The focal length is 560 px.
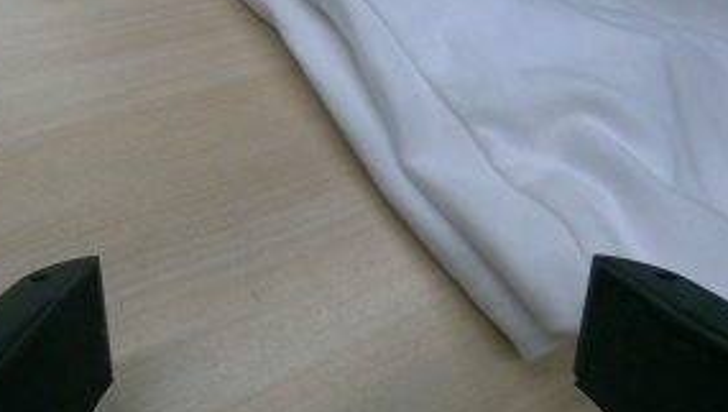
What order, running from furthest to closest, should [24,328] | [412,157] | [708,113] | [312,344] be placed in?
[708,113]
[412,157]
[312,344]
[24,328]

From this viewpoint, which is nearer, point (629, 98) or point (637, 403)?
point (637, 403)

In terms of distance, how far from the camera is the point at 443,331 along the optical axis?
0.404ft

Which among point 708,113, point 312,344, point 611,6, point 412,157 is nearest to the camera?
point 312,344

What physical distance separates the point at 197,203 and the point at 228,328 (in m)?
0.033

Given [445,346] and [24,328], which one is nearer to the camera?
[24,328]

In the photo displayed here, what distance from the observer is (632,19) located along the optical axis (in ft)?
0.655

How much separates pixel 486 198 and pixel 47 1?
0.139 m

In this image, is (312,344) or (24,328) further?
(312,344)

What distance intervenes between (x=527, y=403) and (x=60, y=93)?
0.137 metres

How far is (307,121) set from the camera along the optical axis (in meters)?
0.153

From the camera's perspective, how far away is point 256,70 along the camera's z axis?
16.0cm

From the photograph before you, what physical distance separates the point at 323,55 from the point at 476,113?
4.5 centimetres

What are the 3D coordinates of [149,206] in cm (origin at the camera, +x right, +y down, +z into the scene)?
(-5.1, 0.0, 12.7)

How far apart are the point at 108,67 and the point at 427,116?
0.290ft

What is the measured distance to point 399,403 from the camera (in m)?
0.111

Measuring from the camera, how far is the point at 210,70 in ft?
0.514

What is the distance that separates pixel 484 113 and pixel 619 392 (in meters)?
0.083

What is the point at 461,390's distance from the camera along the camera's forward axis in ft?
0.379

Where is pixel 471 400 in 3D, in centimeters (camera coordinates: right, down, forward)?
(2.2, 4.0, 11.5)

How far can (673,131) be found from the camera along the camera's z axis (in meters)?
0.166

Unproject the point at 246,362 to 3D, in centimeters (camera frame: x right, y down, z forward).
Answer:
(-2.4, 3.2, 11.0)

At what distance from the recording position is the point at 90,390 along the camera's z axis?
0.077 metres
